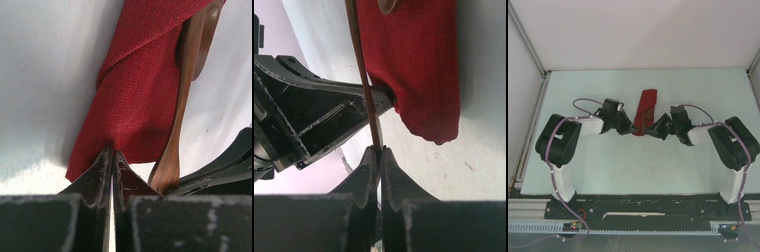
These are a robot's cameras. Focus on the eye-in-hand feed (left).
- the brown wooden utensil seen at (181, 105) camera distance (inches): 5.6
- true distance the spot at (135, 90) to the brown wooden utensil seen at (181, 105) (inches): 1.4
- the spot at (135, 90) depth (from camera) (inches): 4.9
